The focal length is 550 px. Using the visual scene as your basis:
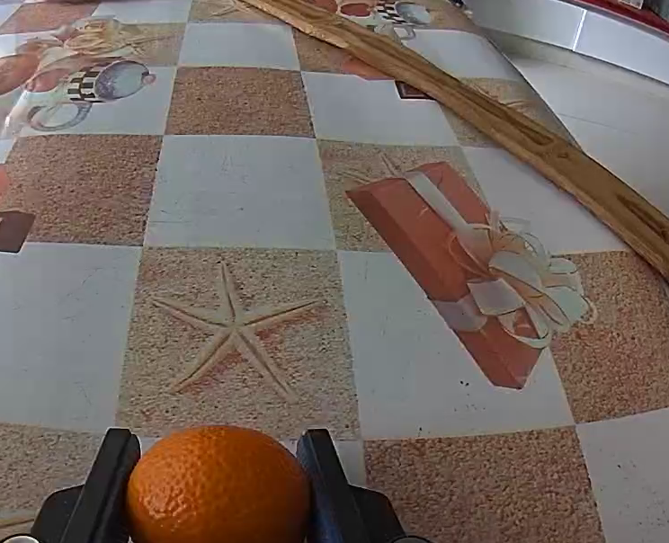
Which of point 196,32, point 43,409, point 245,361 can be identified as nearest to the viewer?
point 43,409

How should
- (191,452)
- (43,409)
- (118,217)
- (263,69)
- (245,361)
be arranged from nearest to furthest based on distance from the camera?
(191,452) < (43,409) < (245,361) < (118,217) < (263,69)

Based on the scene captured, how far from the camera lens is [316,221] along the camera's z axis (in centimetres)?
18.7

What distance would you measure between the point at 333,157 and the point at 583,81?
74.96 inches

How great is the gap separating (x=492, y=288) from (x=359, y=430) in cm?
7.1

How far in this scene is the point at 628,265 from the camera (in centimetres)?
19.3

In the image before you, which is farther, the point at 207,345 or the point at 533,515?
the point at 207,345

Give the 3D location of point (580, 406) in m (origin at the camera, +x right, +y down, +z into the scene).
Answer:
(0.074, 0.038, 0.149)

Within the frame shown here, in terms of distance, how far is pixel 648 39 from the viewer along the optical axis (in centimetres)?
173.6

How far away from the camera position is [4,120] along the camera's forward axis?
210 mm

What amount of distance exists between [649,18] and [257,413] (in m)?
2.263

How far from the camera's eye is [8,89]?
0.230 m

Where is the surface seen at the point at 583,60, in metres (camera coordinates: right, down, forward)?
(0.958, -0.777, 1.827)

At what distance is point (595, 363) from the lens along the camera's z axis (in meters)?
0.161

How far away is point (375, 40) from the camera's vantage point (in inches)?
11.14

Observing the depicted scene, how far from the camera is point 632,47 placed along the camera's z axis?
1.767 meters

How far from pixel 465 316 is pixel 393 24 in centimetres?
23.0

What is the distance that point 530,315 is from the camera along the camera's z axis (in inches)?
6.75

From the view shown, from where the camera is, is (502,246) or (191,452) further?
(502,246)

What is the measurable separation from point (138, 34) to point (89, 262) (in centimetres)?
18.7

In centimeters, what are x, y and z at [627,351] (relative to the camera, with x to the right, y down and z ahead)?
(9.8, 2.4, 16.5)

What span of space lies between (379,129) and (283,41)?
9.9cm

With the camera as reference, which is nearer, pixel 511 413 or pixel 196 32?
pixel 511 413
